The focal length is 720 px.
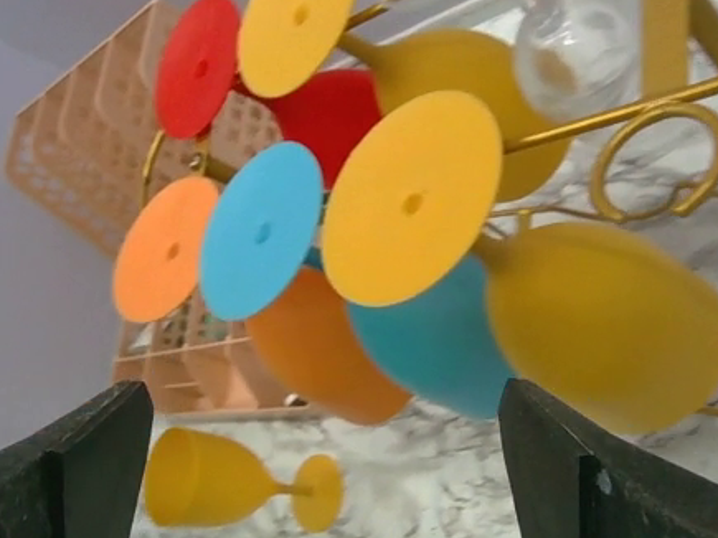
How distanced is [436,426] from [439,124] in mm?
430

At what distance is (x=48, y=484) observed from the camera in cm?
9.7

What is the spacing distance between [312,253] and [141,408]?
0.443 ft

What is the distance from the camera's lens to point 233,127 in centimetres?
67.3

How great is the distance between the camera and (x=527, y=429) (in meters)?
0.126

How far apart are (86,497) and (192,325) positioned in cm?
77.8

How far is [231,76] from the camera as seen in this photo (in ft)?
1.104

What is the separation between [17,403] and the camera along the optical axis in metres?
0.893

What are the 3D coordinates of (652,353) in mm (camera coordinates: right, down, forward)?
(114, 33, 278)

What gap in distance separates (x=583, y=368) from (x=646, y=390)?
30mm

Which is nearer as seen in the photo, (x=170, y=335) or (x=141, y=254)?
(x=141, y=254)

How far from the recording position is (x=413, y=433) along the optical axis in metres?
0.634

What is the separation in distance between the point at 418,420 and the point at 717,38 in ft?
1.543

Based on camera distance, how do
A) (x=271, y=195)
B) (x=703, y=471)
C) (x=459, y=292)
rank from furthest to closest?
1. (x=703, y=471)
2. (x=459, y=292)
3. (x=271, y=195)

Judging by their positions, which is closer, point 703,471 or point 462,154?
point 462,154

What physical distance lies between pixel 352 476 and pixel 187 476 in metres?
0.159

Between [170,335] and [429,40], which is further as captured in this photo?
[170,335]

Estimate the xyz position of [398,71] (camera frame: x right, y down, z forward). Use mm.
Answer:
(19, -93, 344)

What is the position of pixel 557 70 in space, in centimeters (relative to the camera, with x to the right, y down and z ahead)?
(8.9, -8.9, 32.6)

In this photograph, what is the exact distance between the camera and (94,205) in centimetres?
83.7

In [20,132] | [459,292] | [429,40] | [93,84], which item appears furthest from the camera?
[20,132]

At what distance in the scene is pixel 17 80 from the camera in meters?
0.956

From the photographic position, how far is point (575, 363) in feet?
0.917
